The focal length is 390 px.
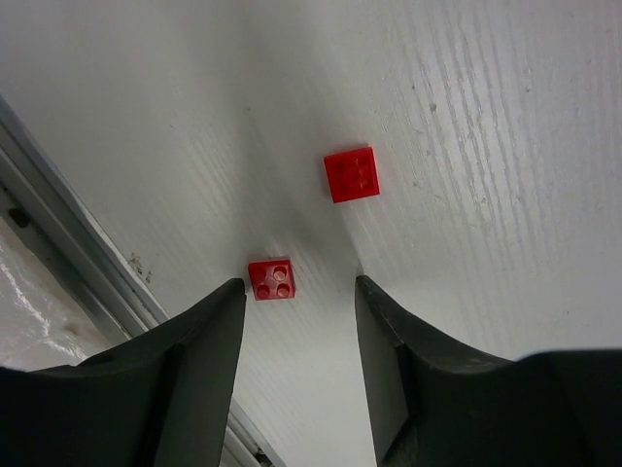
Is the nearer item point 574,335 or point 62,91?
point 62,91

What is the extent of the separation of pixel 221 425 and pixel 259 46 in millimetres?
110

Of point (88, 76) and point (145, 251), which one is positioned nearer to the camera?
point (88, 76)

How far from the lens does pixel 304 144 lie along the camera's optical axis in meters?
0.12

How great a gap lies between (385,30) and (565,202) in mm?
84

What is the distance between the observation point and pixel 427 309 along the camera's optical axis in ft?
0.51

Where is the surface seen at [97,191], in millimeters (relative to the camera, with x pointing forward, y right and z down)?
(136, -77, -16)

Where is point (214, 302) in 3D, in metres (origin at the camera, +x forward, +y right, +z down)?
(0.114, -0.029, 0.020)

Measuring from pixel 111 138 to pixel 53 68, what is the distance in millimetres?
25

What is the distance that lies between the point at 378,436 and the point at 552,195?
9.7cm

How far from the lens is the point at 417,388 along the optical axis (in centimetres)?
6.1

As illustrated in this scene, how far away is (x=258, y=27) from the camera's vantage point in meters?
0.11

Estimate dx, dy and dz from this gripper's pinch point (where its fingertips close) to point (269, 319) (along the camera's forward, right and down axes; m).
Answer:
(0.011, -0.013, 0.015)

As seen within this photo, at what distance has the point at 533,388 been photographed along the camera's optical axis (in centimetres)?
3.5

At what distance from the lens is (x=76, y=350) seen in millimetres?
170

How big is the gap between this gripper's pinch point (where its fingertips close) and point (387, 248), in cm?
3.7

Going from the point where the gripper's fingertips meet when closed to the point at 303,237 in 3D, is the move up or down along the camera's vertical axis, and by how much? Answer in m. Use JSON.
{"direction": "up", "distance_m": 0.019}

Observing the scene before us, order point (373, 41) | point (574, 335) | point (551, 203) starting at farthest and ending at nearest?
point (574, 335), point (551, 203), point (373, 41)

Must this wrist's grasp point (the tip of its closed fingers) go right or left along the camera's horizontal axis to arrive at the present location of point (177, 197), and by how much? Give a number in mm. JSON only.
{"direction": "left", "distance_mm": 43}

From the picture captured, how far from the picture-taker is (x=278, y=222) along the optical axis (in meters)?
0.14

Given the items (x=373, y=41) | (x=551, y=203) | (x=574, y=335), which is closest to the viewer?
(x=373, y=41)

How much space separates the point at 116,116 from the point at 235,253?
0.06 meters

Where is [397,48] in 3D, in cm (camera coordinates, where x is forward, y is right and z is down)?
(11.0, 2.4, -5.4)

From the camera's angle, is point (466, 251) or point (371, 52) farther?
point (466, 251)

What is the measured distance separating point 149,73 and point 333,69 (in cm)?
5.6

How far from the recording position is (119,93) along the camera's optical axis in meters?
0.12

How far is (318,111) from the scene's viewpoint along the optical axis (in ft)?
0.39
